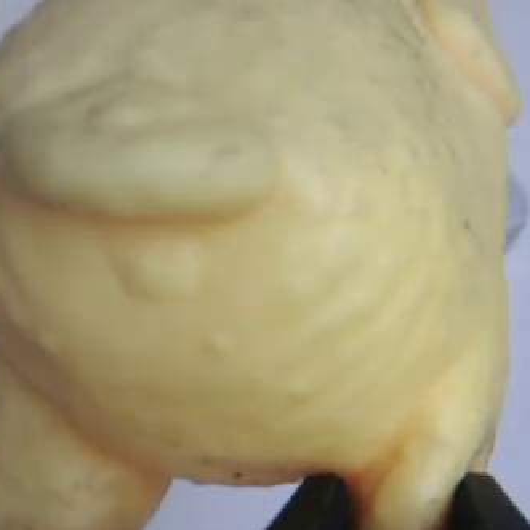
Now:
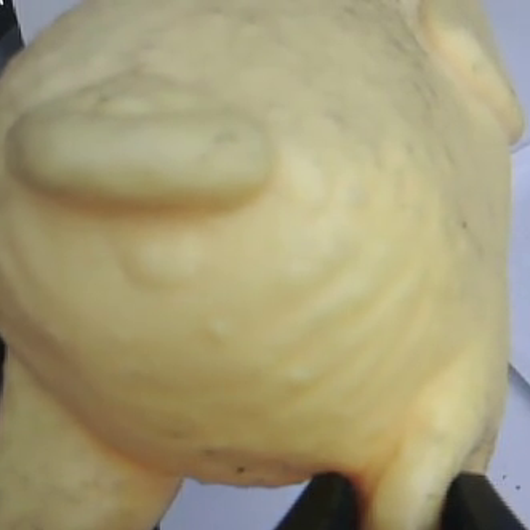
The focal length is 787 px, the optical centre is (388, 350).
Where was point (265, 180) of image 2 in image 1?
moved
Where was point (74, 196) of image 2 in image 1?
moved
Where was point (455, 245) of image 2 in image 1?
moved
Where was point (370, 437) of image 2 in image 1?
moved
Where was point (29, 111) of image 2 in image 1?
moved
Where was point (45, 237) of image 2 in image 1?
moved
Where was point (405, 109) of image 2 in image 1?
moved
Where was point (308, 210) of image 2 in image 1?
moved
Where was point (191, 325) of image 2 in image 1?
moved
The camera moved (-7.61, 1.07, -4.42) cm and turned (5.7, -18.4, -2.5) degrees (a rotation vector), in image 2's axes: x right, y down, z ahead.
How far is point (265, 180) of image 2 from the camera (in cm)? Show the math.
Same point in image 1: it moved, so can't triangulate
Depth by eye: about 9.4 cm
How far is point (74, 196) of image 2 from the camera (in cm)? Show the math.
Same point in image 1: it moved, so can't triangulate
Depth by eye: about 9.1 cm
